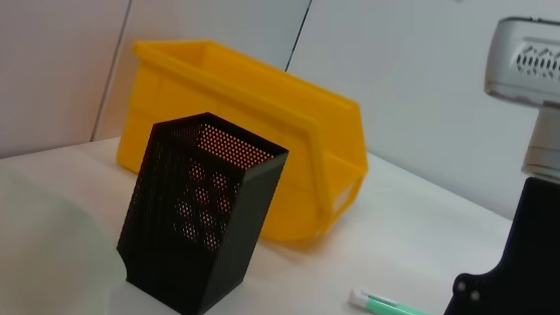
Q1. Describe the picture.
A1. A black mesh pen holder stands in front of a yellow plastic bin on a white surface, with a green and white pen-like object nearby, a pale translucent shape at the left and a black and silver device at the right.

Q2. teleop here, will the pen holder @ (x=197, y=213) fit between the pads at 4.5 cm open? (yes/no)
A2. No.

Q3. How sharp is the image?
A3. Slightly soft and grainy

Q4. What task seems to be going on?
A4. It may be a tidying or pick-and-place task on a desk, but no object is clearly being handled yet.

